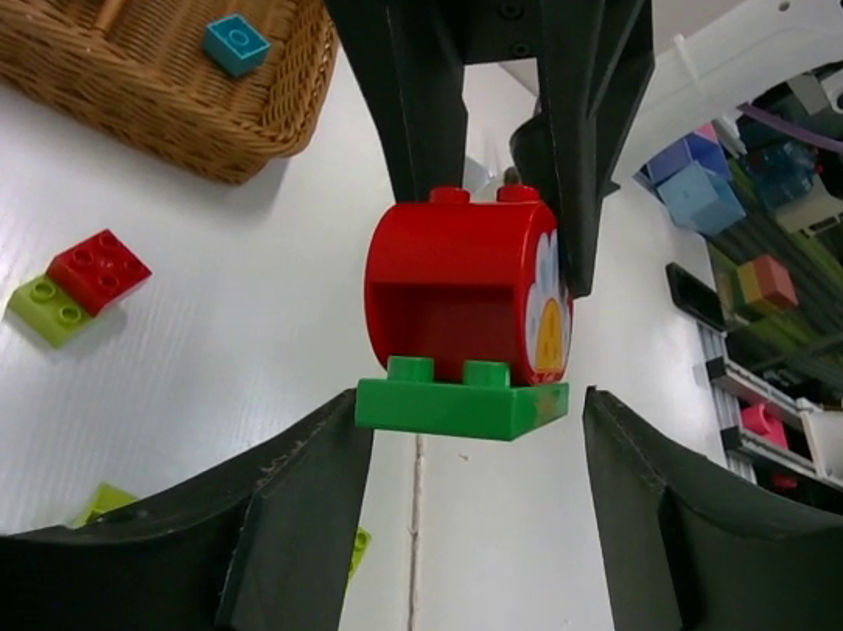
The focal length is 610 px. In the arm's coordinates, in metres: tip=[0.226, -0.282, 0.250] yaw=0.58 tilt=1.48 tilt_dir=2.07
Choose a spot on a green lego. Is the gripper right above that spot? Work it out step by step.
Green lego: pixel (39, 303)
Spot straight below the gripper: (475, 404)
Gap right in the picture ≈ -0.092 m
Gap up in the picture ≈ 0.107 m
Picture right, in the arm's axes = (cos(yaw), sin(yaw)) = (cos(0.58), sin(0.58)) = (0.836, 0.548)
Picture up, in the arm's axes = (-sin(yaw), cos(yaw)) = (-0.548, 0.836)
Move = gap right · picture right + gap up · picture up = -0.092 · (0.836, 0.548) + 0.107 · (-0.548, 0.836) = (-0.136, 0.039) m
Target = tip + move = (0.226, -0.282) + (-0.136, 0.039) = (0.090, -0.243) m
Distance to move = √((-0.136)² + 0.039²) = 0.141 m
Lined up (within 0.02 m)? 0.141 ≥ 0.02, so no
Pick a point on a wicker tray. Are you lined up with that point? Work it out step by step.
Wicker tray: pixel (140, 80)
Spot straight below the gripper: (475, 404)
Gap right in the picture ≈ -0.096 m
Gap up in the picture ≈ 0.231 m
Picture right, in the arm's axes = (cos(yaw), sin(yaw)) = (cos(0.58), sin(0.58)) = (0.836, 0.548)
Picture up, in the arm's axes = (-sin(yaw), cos(yaw)) = (-0.548, 0.836)
Move = gap right · picture right + gap up · picture up = -0.096 · (0.836, 0.548) + 0.231 · (-0.548, 0.836) = (-0.207, 0.141) m
Target = tip + move = (0.226, -0.282) + (-0.207, 0.141) = (0.019, -0.141) m
Distance to move = √((-0.207)² + 0.141²) = 0.250 m
Lined up (within 0.02 m)? 0.250 ≥ 0.02, so no
